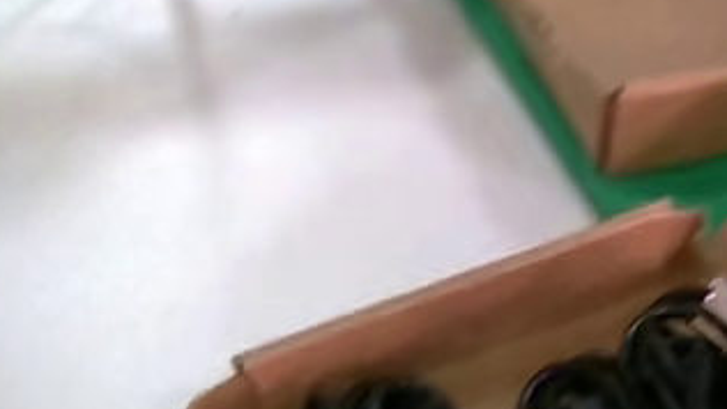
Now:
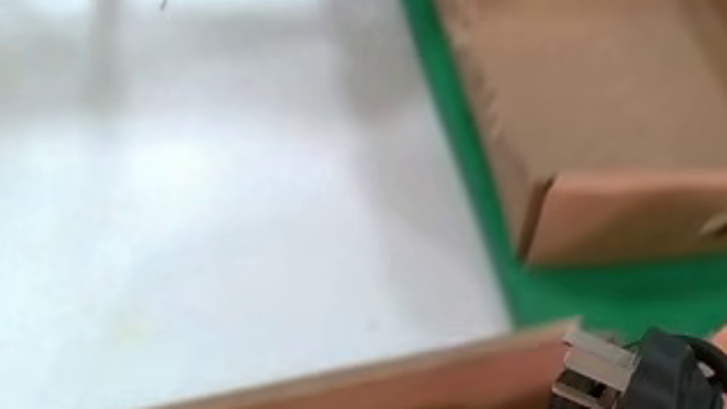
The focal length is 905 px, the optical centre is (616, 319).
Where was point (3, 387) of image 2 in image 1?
[188, 344]
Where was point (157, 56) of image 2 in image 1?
[241, 57]
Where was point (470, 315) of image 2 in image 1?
[564, 228]
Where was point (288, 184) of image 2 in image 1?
[381, 145]
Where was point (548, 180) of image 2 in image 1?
[616, 91]
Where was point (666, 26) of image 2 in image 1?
out of view
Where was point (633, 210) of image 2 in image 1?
[694, 107]
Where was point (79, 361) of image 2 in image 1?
[244, 315]
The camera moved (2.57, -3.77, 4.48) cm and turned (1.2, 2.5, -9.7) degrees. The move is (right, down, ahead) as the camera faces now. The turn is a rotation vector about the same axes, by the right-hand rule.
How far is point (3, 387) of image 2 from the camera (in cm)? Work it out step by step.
Match in image 1: (188, 344)
Lens distortion: too large to triangulate
Depth by eye ≈ 31.6 cm
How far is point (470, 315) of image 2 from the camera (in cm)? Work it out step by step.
Match in image 1: (564, 228)
Lens distortion: small
Corrected for the turn = (564, 228) rotated by (-1.2, -2.5, 9.7) degrees = (539, 236)
Parallax in y = 236 − 315 = -79 px
Pixels from centre = 236 − 319 = -83 px
Depth = (focal length × move down − pixels from centre × move ahead) / parallax = (905 × (-3.77) − (-83) × 4.48) / (-79) = (-3411.85 − (-371.84)) / (-79) = -3040.01 / (-79) = 38.5 cm
